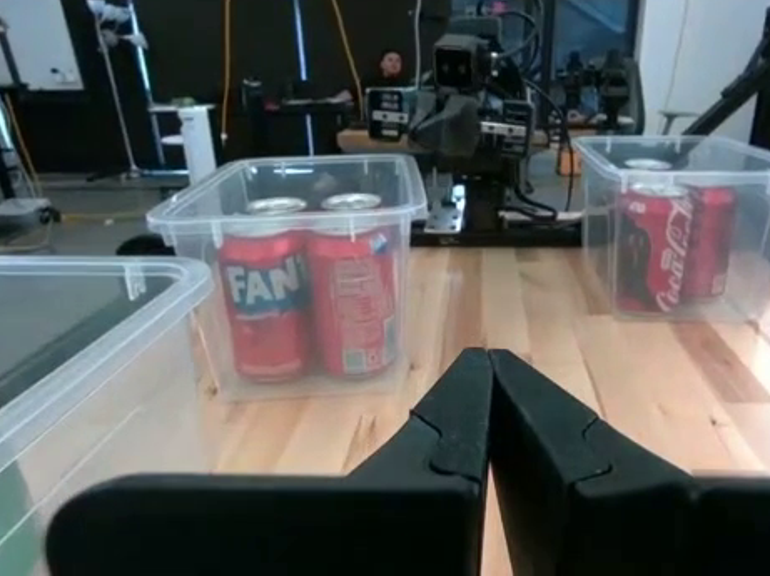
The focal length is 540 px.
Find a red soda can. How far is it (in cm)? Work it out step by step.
Position in the image: (261, 252)
Edge pixels: (228, 306), (310, 297)
Apparent size = √((310 − 228)² + (306 − 297)²) = 82 px
True size ≈ 5.0 cm
Depth = focal length × true size / apparent size = 540 × 5.0 / 82 = 32.9 cm
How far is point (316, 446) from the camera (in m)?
0.32
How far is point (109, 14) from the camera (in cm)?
290.5
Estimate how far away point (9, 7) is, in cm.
294.6
